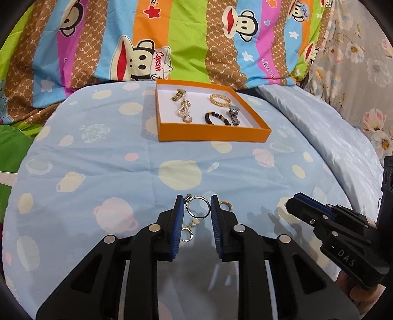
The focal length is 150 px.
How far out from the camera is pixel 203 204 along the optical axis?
6.50 inches

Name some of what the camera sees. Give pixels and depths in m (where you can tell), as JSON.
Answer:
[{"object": "gold drop earring", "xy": [188, 234], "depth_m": 0.139}, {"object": "stone", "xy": [195, 221], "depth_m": 0.150}, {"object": "orange box", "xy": [211, 134], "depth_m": 0.233}, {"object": "striped cartoon-monkey quilt", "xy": [187, 37], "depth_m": 0.412}, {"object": "pearl chain", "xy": [184, 111]}, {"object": "floral fabric", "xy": [363, 74]}]

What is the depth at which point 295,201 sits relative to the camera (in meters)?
0.13

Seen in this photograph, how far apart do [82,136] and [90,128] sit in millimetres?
24

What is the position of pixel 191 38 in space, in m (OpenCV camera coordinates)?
(-0.018, -0.437, 0.418)

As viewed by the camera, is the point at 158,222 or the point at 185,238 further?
the point at 185,238

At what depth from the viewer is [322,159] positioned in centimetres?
30.7

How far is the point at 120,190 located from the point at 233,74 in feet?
1.70

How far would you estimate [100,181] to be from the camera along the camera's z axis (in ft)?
0.50

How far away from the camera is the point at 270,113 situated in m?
0.41

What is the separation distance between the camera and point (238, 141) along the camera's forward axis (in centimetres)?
25.8

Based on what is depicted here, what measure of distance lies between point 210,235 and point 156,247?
8.8cm

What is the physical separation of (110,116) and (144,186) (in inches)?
6.53

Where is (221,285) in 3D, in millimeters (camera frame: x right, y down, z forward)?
(23, 120, 106)

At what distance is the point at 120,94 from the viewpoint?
0.30 m

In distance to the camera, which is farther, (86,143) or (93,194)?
(86,143)

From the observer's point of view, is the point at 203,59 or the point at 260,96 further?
the point at 260,96

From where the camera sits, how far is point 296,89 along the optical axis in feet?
2.31
